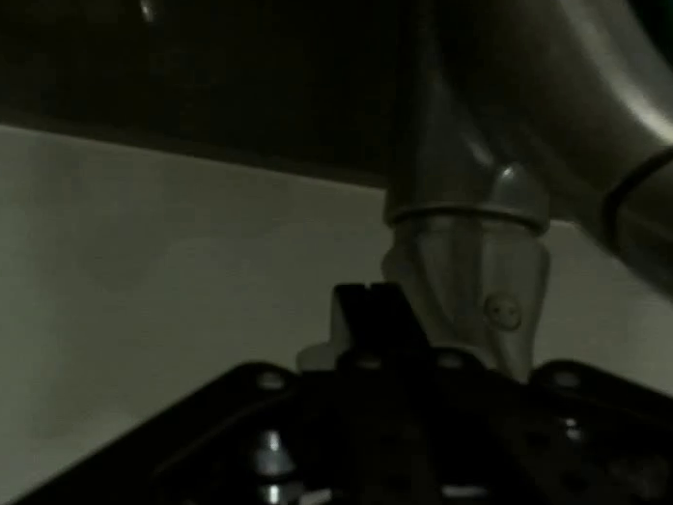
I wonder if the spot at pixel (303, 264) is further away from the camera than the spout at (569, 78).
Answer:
yes
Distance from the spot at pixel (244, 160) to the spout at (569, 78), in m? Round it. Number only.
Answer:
0.18
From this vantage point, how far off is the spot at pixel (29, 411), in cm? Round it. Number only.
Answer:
28
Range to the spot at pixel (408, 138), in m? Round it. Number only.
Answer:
0.22
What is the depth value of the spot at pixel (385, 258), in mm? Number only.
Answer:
222
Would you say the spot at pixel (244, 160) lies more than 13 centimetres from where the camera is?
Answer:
yes
